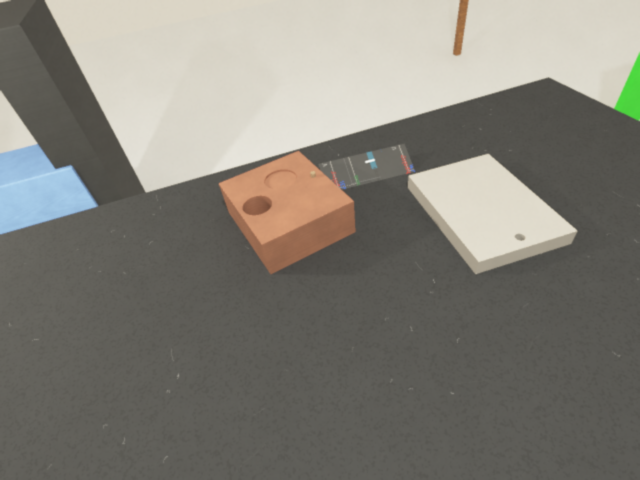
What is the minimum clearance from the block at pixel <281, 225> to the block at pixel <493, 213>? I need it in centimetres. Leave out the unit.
11.7
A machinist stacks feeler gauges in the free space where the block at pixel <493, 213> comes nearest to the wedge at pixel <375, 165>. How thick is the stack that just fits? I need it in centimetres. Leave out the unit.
3.5
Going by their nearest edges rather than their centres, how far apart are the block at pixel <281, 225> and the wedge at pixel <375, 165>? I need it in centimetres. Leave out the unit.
1.5
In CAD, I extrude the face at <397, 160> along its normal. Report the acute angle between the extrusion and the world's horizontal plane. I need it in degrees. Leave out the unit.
62
